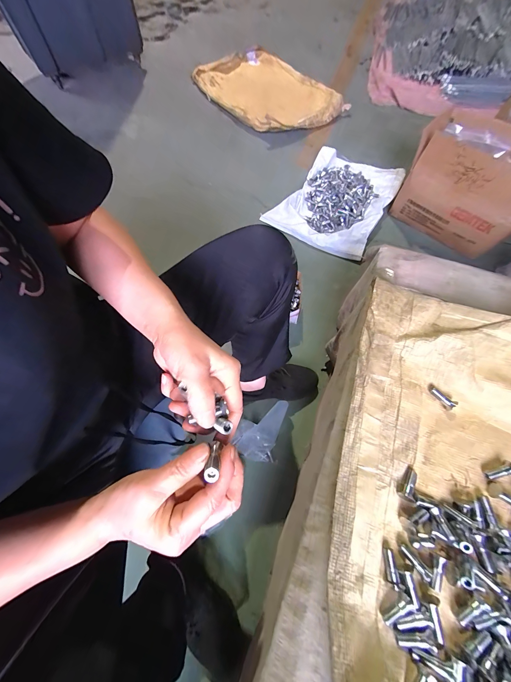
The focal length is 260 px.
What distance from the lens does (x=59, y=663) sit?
238 millimetres

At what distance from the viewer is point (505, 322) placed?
0.40 meters

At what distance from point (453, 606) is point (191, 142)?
1.58m

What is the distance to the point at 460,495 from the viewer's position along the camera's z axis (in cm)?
34.1

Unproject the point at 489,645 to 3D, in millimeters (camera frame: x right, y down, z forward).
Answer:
(240, 313, 272)

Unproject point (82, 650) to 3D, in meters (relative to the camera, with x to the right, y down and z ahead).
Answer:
(-0.163, 0.292, 0.249)

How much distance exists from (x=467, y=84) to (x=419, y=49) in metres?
0.55

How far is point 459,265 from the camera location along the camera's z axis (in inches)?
20.20

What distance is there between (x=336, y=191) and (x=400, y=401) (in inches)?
36.49

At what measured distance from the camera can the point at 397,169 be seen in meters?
1.09

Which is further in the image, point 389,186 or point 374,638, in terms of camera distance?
point 389,186

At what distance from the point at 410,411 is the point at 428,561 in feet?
0.56

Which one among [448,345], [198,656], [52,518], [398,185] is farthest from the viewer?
[398,185]

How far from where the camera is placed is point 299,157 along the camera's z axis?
1.21 metres

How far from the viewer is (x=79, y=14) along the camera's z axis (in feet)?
4.06

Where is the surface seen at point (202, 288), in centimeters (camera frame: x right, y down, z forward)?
(-8.0, -7.8, 39.3)

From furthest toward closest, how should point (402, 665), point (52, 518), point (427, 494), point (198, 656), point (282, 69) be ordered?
point (282, 69)
point (198, 656)
point (427, 494)
point (402, 665)
point (52, 518)

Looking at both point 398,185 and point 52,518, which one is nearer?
point 52,518

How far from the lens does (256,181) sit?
1104 mm

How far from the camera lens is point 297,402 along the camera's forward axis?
683mm

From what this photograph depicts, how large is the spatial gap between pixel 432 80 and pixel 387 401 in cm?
218.8

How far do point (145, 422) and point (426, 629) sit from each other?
1.515 ft

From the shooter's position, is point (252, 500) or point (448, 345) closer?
point (448, 345)
